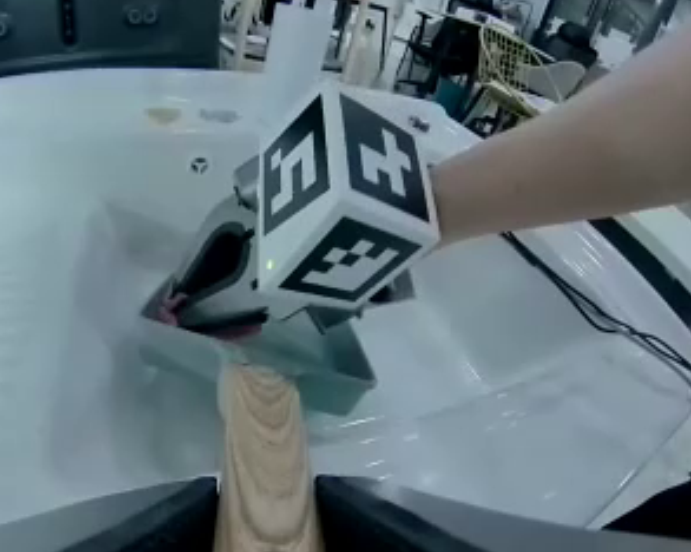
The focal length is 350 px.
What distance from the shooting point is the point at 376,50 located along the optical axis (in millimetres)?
4099

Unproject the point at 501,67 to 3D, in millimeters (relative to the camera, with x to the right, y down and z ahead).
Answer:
(903, -1158, 1853)

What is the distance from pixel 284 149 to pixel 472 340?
1.031 ft

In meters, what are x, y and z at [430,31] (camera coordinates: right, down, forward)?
(0.861, -2.245, 3.030)

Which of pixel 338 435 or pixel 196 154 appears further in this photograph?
pixel 196 154

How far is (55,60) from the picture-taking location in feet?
1.314

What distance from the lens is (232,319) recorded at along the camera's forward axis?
0.237 meters

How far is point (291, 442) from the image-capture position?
102mm

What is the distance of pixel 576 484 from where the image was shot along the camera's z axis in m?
0.202

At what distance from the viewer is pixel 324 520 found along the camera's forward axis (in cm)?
8.6

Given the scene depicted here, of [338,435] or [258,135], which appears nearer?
[338,435]

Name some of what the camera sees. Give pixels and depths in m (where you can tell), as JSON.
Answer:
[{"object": "pan", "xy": [326, 369]}, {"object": "wooden handle", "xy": [265, 517], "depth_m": 0.080}]

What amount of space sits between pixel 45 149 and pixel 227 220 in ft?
0.639

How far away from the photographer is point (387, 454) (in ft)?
0.818

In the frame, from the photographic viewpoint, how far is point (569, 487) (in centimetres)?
20.1

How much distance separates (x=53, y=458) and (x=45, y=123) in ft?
1.033

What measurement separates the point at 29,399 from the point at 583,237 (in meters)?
0.455

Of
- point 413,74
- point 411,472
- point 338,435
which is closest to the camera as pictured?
point 411,472
